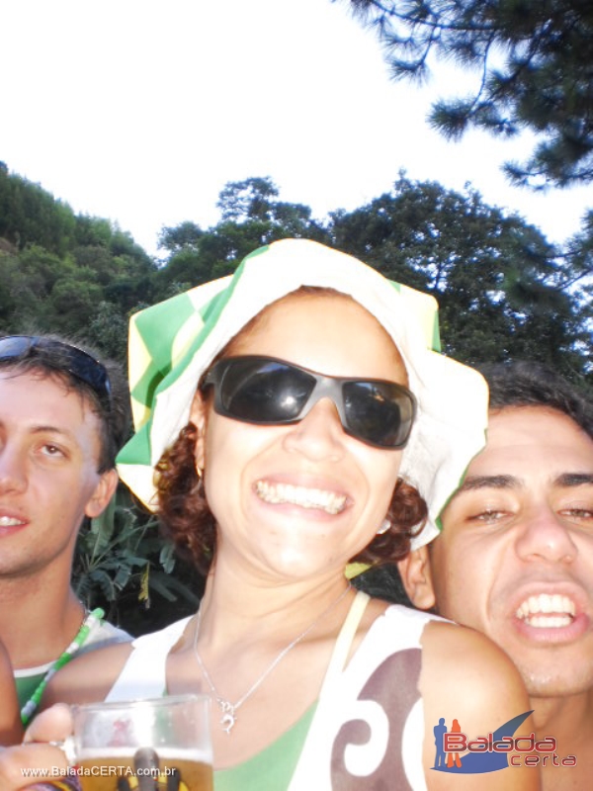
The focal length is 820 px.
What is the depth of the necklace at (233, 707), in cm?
66.8
